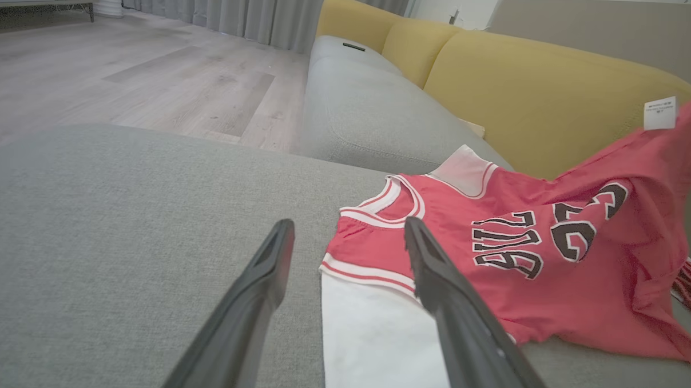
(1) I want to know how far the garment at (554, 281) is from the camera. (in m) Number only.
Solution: 0.247
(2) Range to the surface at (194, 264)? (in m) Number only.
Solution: 0.202
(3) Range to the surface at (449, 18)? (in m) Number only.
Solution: 2.136
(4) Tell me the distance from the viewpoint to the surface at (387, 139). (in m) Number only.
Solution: 0.644
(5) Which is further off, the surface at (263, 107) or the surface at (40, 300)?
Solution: surface at (263, 107)
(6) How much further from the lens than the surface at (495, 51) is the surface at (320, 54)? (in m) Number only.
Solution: 0.542
